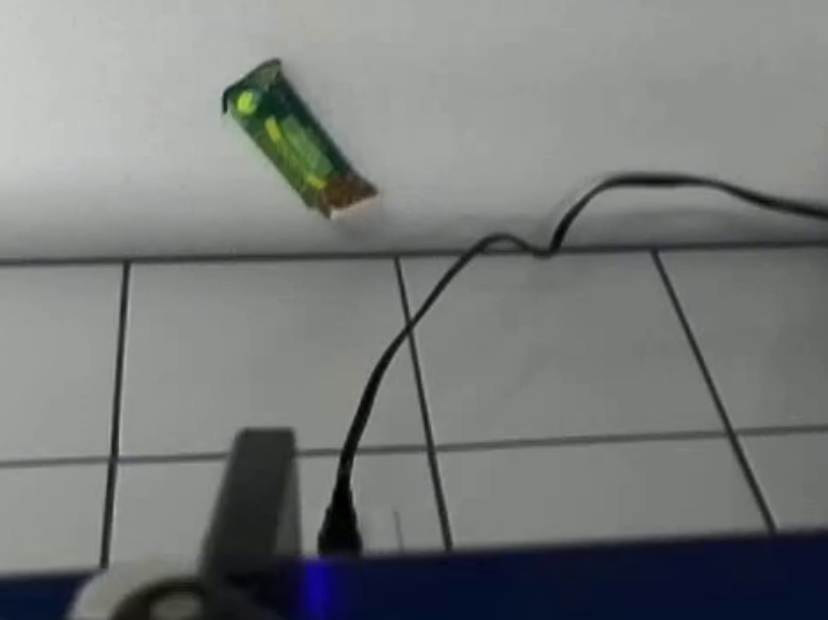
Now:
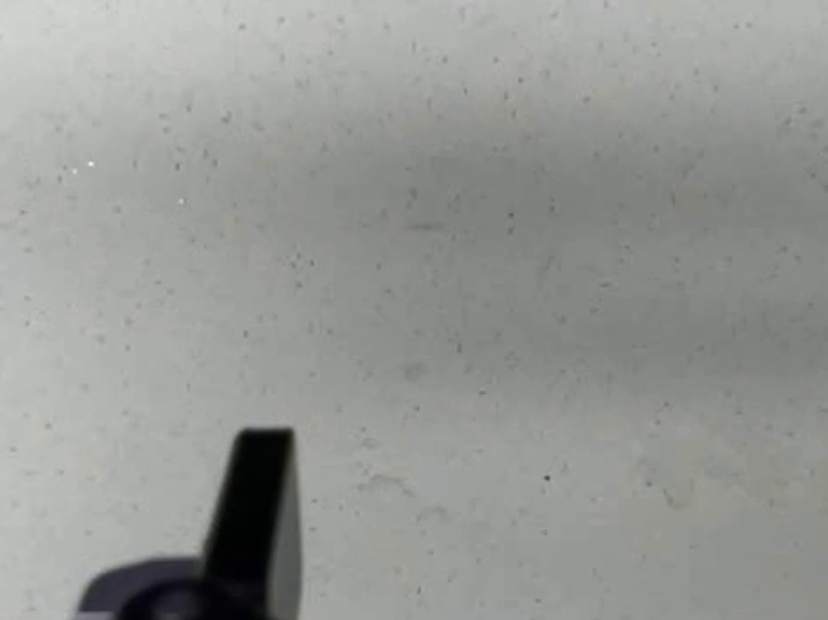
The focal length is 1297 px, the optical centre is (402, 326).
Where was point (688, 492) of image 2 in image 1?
out of view
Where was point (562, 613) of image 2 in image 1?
out of view
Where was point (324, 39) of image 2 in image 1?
out of view
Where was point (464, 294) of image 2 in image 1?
out of view
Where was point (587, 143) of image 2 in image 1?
out of view
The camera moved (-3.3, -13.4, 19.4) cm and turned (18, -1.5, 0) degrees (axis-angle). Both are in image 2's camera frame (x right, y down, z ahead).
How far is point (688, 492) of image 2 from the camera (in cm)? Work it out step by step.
In image 1: out of view, so can't triangulate
Depth by eye ≈ 65.2 cm
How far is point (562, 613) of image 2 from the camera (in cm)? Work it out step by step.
In image 1: out of view, so can't triangulate
Depth by eye ≈ 67.3 cm
